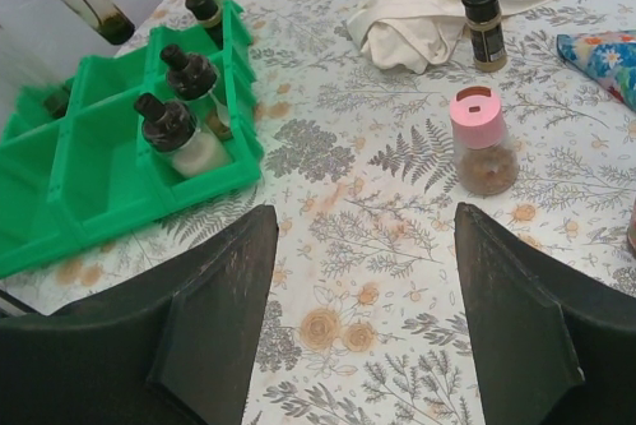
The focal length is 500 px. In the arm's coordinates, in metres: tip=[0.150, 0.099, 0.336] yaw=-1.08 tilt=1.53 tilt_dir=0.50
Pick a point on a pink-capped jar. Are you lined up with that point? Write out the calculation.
Pink-capped jar: at (486, 160)
Where the gripper would land, going straight down: (491, 415)
Error right in the picture ≈ 0.030 m
Error up in the picture ≈ 0.205 m
Picture right, in the arm's axes = (cos(yaw), sin(yaw)) = (cos(-1.08), sin(-1.08)) = (0.471, -0.882)
Picture up, in the arm's axes = (-sin(yaw), cos(yaw)) = (0.882, 0.471)
Move = error right × picture right + error up × picture up = 0.030 × (0.471, -0.882) + 0.205 × (0.882, 0.471) = (0.195, 0.070) m
New position = tip + move = (0.150, 0.099) + (0.195, 0.070) = (0.345, 0.169) m
Length of the move = √(0.195² + 0.070²) = 0.207 m
Lined up (within 0.02 m)? 0.207 ≥ 0.02, so no
